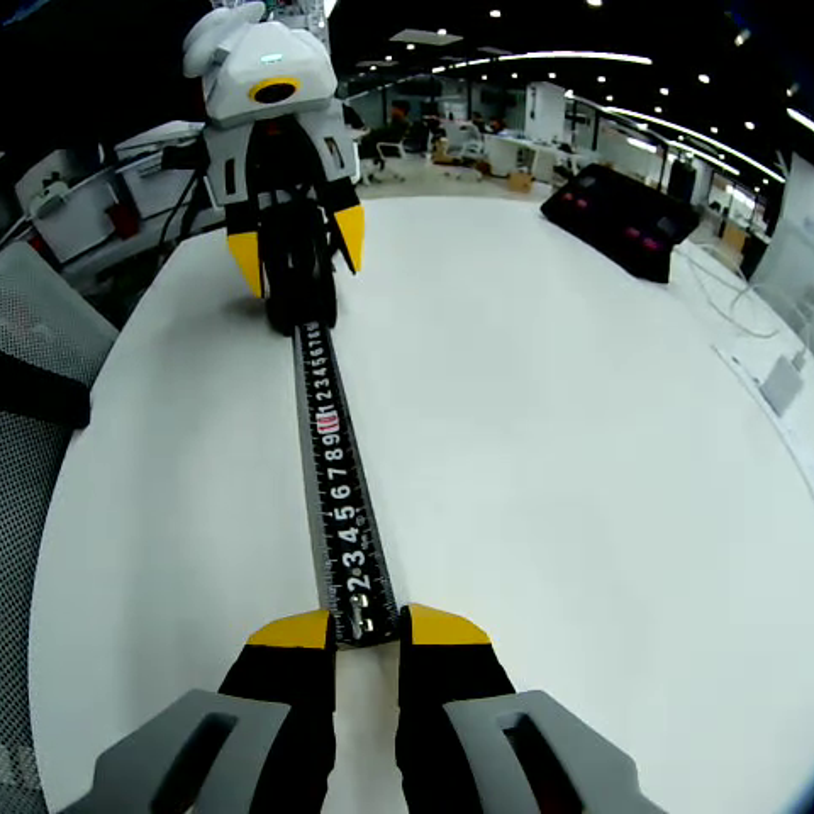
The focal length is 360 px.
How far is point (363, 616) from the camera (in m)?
0.114
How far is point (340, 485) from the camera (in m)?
0.153
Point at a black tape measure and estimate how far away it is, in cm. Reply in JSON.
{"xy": [351, 567], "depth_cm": 12.7}
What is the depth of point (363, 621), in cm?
11.3
